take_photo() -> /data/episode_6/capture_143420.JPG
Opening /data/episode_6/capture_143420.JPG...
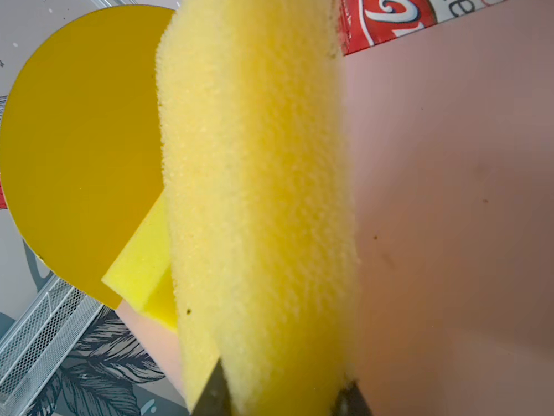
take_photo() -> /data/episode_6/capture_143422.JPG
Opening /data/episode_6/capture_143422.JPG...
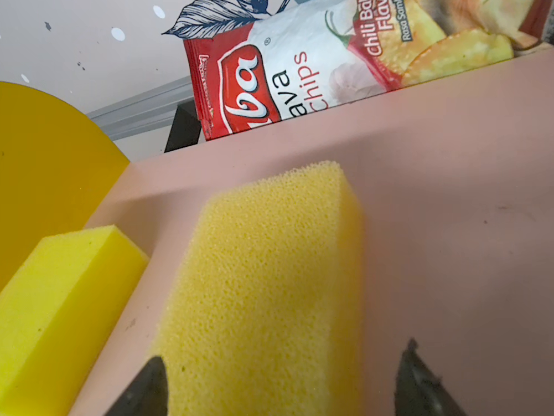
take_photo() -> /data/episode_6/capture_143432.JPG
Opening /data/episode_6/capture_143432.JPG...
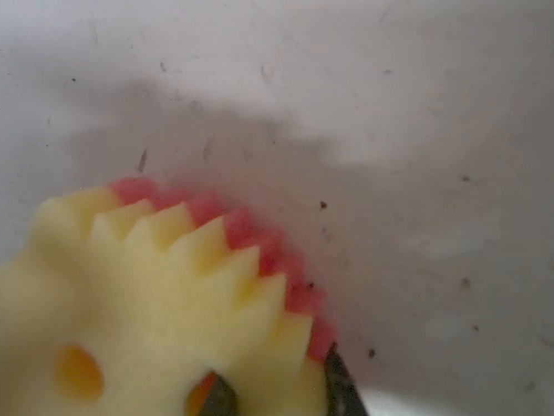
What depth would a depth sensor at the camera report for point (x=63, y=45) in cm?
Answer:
about 14 centimeters
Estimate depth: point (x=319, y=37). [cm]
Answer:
about 9 centimeters
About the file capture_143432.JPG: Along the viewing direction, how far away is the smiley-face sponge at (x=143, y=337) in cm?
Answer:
about 9 centimeters
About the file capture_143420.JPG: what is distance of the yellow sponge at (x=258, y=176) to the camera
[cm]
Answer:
about 7 centimeters
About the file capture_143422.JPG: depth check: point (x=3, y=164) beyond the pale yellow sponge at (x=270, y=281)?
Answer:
yes
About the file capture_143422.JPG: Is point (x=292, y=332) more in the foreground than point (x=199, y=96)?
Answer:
yes
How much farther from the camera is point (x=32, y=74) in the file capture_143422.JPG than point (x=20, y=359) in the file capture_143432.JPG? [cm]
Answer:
40 centimeters
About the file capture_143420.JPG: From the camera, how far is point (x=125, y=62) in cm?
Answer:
about 25 centimeters
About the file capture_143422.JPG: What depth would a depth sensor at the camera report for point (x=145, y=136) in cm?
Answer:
about 42 centimeters
